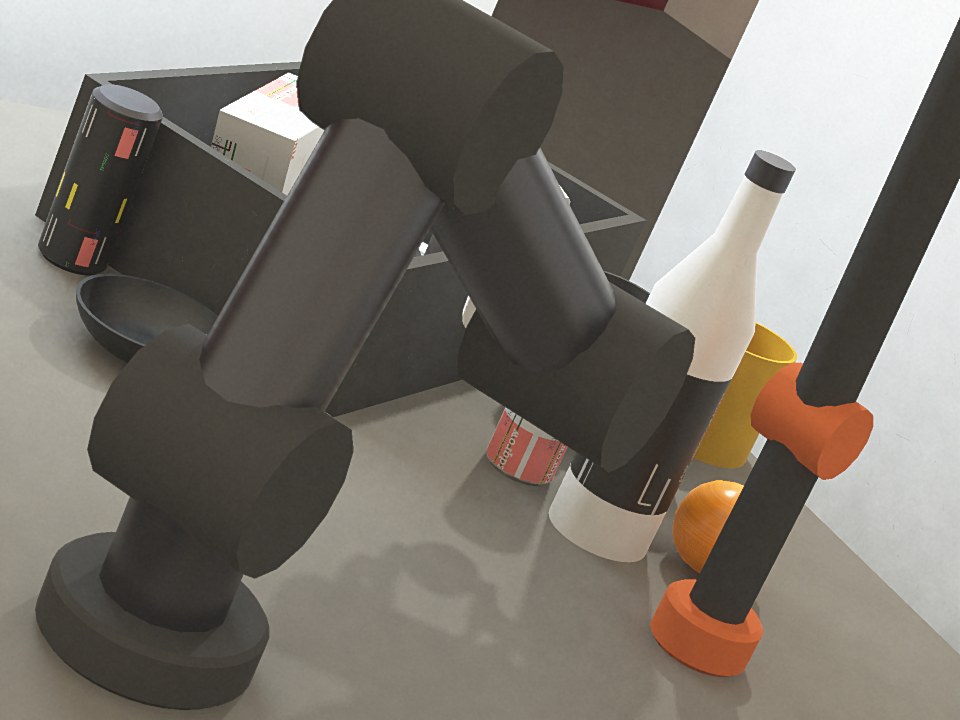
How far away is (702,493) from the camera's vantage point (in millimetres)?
1688

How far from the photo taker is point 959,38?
140.8 centimetres

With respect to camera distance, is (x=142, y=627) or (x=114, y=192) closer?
(x=142, y=627)

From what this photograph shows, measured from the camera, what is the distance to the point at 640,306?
1.393 m

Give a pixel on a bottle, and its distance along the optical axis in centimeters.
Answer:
[722, 334], 160.3 centimeters

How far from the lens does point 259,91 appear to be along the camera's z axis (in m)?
1.851

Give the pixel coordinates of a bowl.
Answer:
[135,311]

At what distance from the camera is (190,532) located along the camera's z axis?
1.258 metres

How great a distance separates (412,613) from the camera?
1485mm

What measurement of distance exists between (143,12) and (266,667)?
0.937 m

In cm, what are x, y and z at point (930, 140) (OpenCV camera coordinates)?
(27.1, -13.2, 142.8)

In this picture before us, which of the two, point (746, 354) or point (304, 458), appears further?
point (746, 354)

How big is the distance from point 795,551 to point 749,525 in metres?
0.280

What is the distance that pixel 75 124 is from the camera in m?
1.777

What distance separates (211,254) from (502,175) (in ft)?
1.667

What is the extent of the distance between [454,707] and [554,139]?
3.790 m

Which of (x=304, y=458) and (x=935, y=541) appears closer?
(x=304, y=458)

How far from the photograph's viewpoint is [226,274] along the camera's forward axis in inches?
67.98

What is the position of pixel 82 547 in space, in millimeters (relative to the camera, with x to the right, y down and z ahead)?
(-222, 105, 1326)
